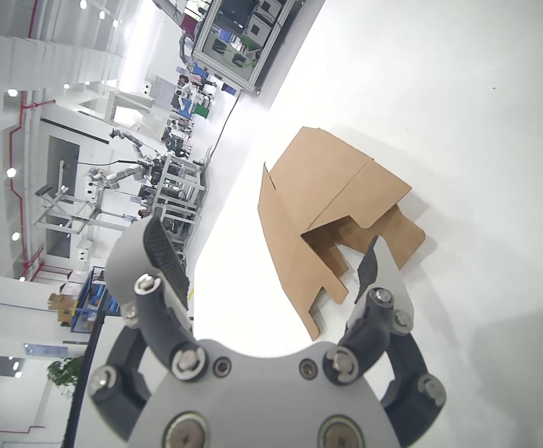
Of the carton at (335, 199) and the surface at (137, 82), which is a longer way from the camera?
the surface at (137, 82)
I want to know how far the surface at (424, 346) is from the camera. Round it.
12 centimetres
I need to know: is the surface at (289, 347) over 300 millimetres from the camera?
no
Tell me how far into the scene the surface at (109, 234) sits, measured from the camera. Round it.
523 centimetres
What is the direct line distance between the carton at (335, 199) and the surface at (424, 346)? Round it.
11 centimetres
